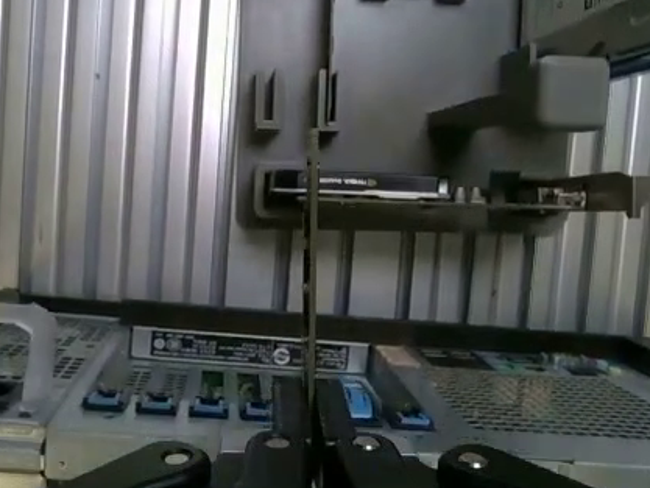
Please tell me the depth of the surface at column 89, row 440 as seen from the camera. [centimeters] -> Close to 21 centimeters.
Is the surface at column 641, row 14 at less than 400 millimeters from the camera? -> yes
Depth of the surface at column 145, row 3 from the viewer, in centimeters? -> It's about 36 centimeters away.
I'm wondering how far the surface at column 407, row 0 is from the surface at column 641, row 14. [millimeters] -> Best guess: 136 millimeters.
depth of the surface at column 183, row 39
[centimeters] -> Its depth is about 36 centimeters.
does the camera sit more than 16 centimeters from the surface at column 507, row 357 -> yes
